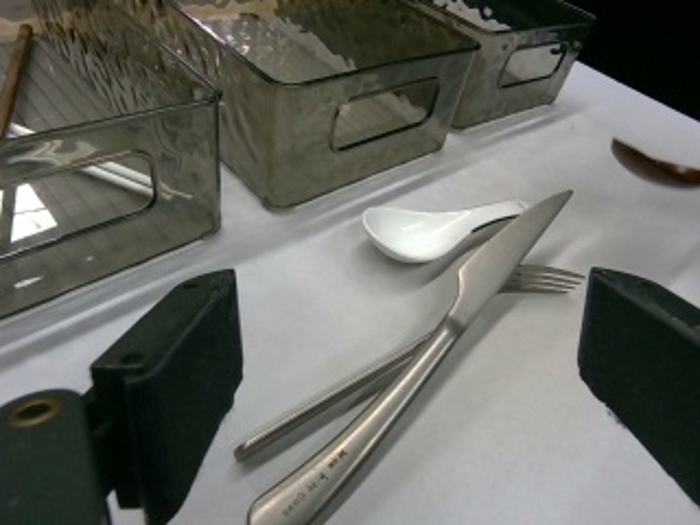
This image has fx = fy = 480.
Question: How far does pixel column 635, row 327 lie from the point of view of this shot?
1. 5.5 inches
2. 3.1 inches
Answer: 2

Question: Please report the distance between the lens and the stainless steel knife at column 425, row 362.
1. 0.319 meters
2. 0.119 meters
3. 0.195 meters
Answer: 3

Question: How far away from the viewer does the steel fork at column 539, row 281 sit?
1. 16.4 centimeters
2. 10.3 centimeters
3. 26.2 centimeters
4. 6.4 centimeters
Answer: 3

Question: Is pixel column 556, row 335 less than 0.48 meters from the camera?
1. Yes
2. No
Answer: 1

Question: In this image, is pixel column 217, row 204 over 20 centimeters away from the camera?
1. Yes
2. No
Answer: 1

